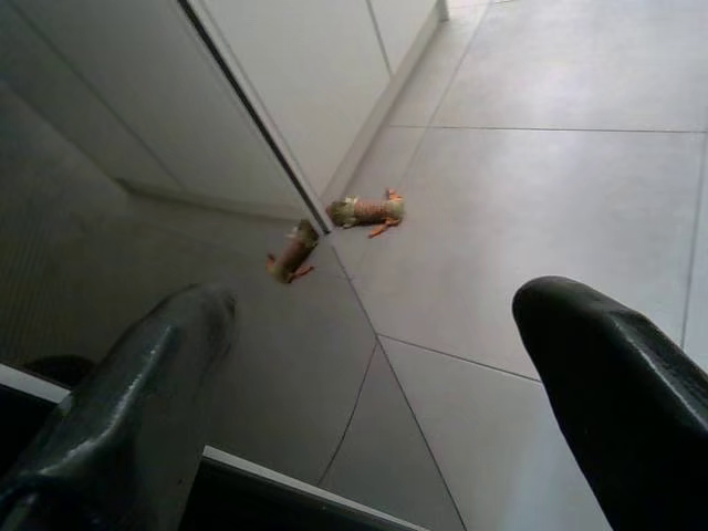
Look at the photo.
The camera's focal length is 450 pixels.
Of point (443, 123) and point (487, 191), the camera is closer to point (487, 191).
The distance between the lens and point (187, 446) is 7.4 cm.
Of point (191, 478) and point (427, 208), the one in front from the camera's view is point (191, 478).
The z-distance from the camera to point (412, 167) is 116.4 cm.
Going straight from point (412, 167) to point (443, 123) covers 18.5 cm.
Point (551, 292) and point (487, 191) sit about 99.0 cm from each other.
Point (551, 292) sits 8.9 cm from the camera.
